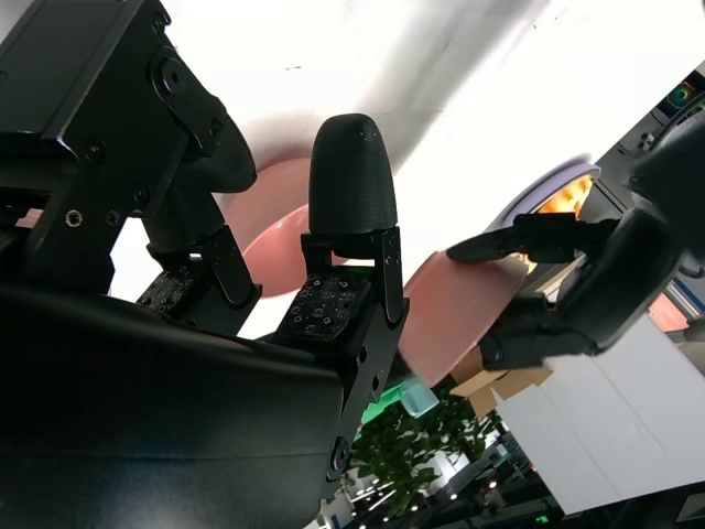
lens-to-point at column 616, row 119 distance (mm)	659
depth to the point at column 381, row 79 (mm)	288
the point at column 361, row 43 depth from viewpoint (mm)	252
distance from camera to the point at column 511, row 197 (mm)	687
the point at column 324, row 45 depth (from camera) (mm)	238
